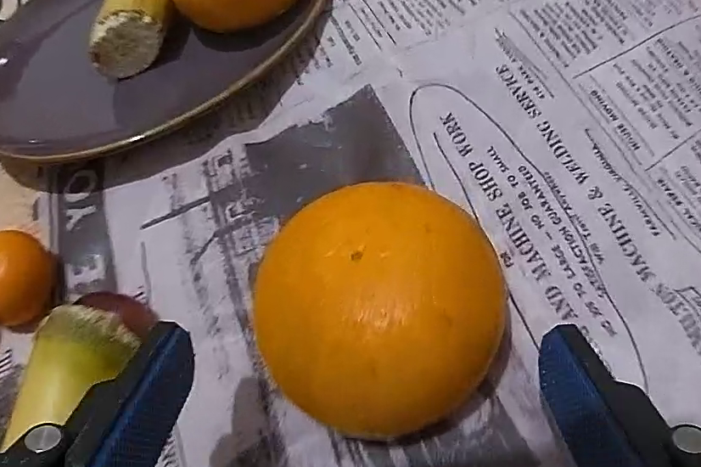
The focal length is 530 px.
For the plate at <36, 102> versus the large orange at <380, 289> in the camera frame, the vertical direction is up.
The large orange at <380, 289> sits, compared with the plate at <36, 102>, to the right in the photo.
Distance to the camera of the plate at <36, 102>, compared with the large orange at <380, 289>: farther.
